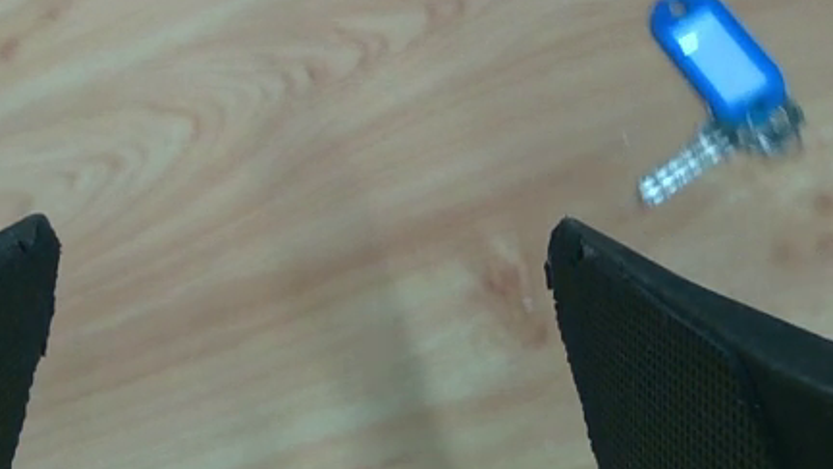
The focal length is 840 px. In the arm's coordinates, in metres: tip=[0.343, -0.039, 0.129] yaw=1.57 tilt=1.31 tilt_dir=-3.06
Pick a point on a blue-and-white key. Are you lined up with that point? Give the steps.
Blue-and-white key: at (737, 80)
Spot straight below the gripper: (400, 338)
Offset right in the picture ≈ 0.104 m
Offset up in the picture ≈ 0.071 m
Picture right, in the arm's axes = (cos(yaw), sin(yaw)) = (cos(1.57), sin(1.57)) = (0.001, 1.000)
Picture up, in the arm's axes = (-sin(yaw), cos(yaw)) = (-1.000, 0.001)
Move = offset right * picture right + offset up * picture up = 0.104 * (0.001, 1.000) + 0.071 * (-1.000, 0.001) = (-0.071, 0.104) m
Target = tip + move = (0.343, -0.039) + (-0.071, 0.104) = (0.272, 0.065) m
Length of the move = sqrt((-0.071)^2 + 0.104^2) = 0.126 m
Lined up (within 0.02 m)? 0.126 >= 0.02, so no
